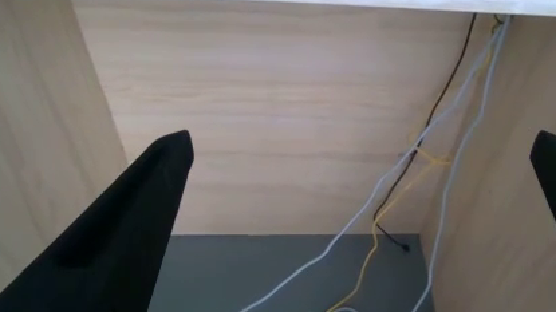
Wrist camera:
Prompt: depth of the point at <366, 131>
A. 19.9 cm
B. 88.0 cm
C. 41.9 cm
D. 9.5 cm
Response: B

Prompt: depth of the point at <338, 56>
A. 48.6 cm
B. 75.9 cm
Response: B

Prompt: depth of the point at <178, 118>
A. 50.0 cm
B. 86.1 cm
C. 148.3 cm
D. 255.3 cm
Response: B

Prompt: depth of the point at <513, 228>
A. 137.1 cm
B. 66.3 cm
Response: B

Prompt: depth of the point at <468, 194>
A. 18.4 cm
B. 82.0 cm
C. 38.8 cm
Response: B

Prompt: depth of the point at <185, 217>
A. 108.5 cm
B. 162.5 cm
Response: A

